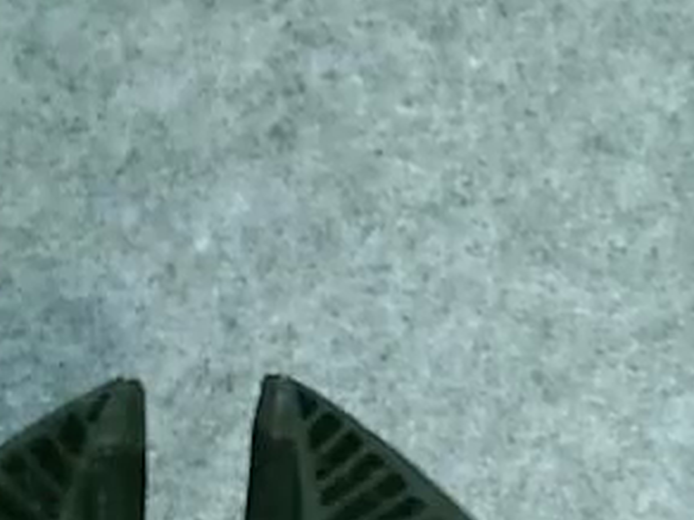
Prompt: How far from pixel column 640, row 5 is pixel column 86, row 288, in inches? Return JSON.
Response: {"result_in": 4.3}

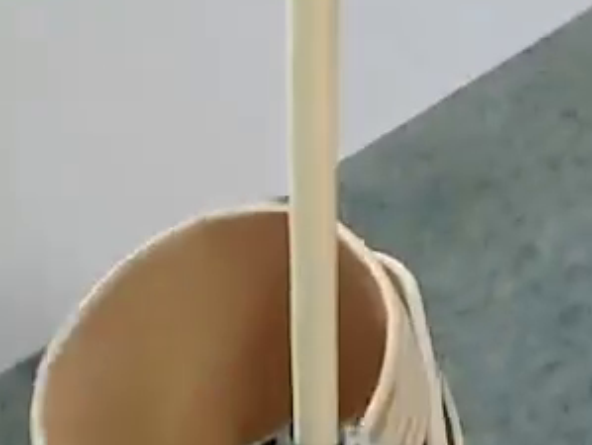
Prompt: How far from pixel column 96, row 165 is pixel column 539, row 351, in inches? Return JSON.
Response: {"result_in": 9.8}

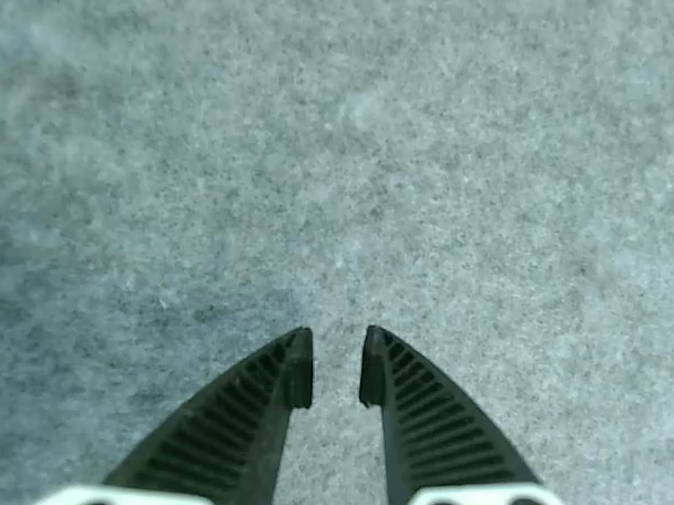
Prompt: How far from pixel column 405, row 232 is pixel column 175, row 138, in inches? Return JSON.
Response: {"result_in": 3.1}

